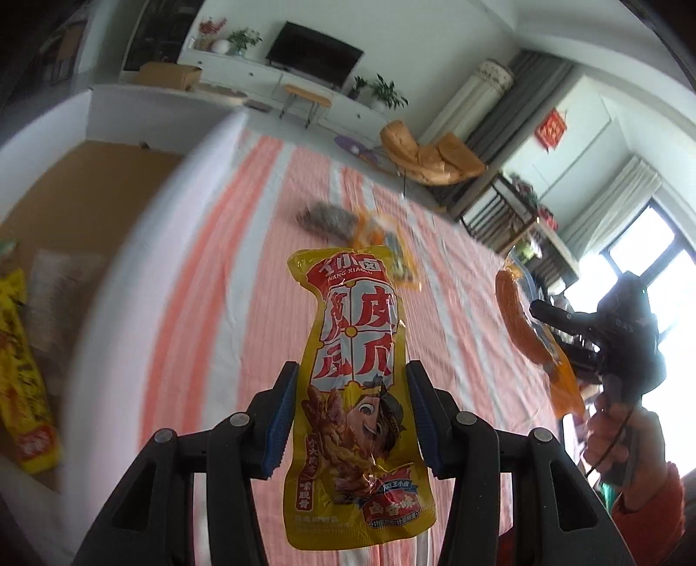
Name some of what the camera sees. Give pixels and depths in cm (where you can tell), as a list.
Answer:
- white box (130, 261)
- yellow chicken-feet snack pack (355, 392): 9.8 cm
- striped worktop (270, 278): 27.3 cm

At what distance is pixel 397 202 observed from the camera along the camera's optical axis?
1.905ft

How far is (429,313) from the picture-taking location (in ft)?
1.266

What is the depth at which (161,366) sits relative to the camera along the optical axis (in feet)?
0.543

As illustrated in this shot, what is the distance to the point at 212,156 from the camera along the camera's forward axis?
0.744ft

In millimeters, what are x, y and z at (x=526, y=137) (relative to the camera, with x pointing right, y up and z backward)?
(1573, 1459, -1713)

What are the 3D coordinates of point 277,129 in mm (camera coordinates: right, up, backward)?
(-597, 1368, -1785)

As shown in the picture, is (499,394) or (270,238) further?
(499,394)

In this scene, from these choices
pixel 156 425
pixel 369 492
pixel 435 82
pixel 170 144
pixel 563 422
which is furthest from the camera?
pixel 435 82

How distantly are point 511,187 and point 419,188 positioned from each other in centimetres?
91.9

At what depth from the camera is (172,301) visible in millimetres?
200

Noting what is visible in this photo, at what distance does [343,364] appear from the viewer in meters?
0.105

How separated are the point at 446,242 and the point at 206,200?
19.97 inches

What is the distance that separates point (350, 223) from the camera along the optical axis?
37.3 centimetres

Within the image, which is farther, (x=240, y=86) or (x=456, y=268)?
(x=240, y=86)

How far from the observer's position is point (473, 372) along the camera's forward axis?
360 mm

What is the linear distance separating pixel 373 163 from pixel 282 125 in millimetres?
868

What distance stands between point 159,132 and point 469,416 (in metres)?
0.469
